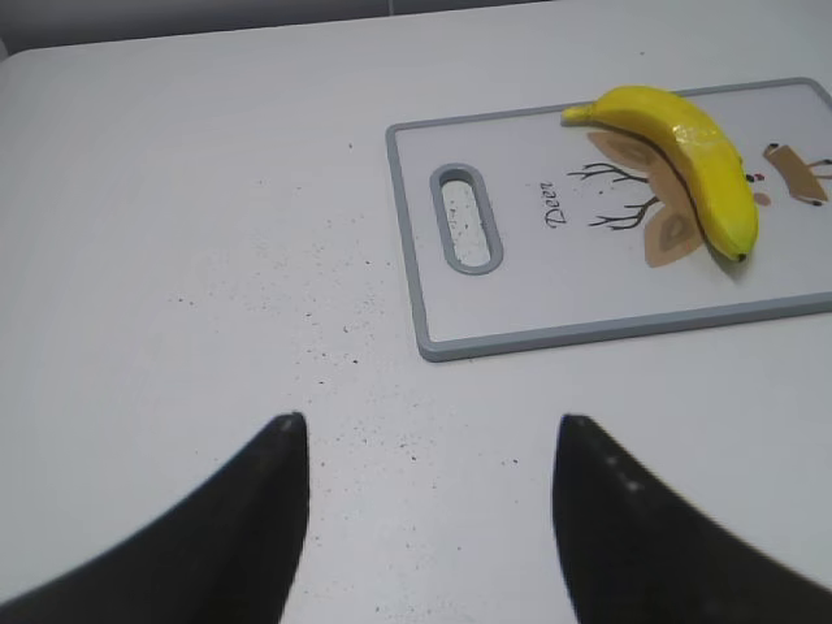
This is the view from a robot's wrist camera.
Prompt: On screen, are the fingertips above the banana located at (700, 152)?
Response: No.

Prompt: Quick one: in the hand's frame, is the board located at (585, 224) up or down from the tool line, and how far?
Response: You'd move 3.9 centimeters down.

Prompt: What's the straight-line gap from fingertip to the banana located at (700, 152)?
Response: 39.5 centimeters.

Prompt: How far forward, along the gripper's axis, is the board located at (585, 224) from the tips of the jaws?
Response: The board located at (585, 224): 33.7 centimeters.

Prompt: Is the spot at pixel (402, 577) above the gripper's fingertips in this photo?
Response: No.

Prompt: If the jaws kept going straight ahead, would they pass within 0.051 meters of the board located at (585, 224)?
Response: no

